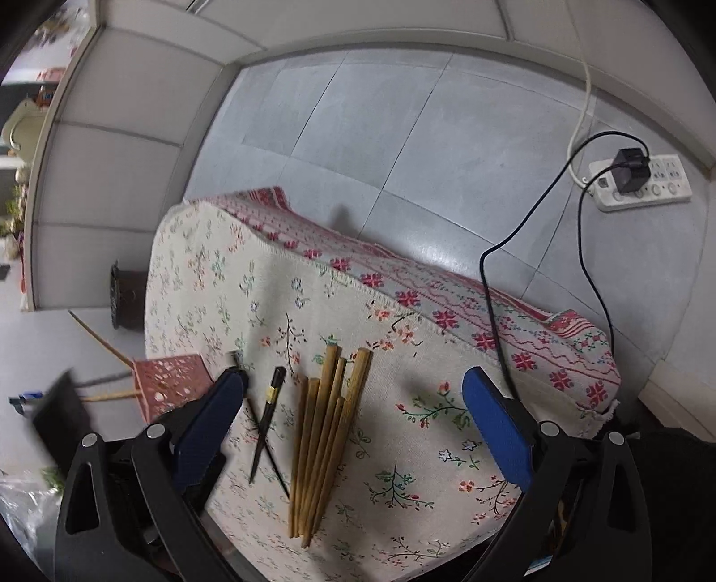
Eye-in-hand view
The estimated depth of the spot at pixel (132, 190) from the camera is 807 mm.
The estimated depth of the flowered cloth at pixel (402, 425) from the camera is 166 mm.
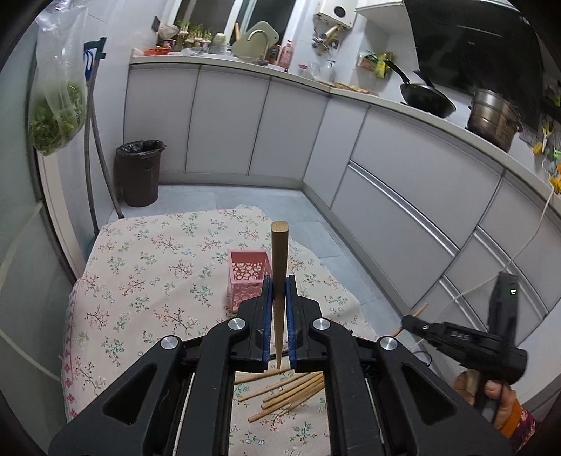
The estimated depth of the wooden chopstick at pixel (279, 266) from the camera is 102 mm.
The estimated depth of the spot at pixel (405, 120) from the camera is 715 mm.
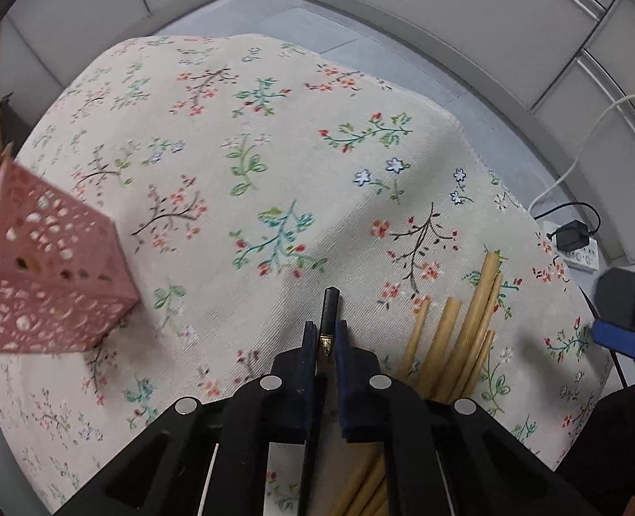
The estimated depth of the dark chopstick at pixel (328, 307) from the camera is 126 mm.
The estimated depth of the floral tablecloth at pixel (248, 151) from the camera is 152 mm.
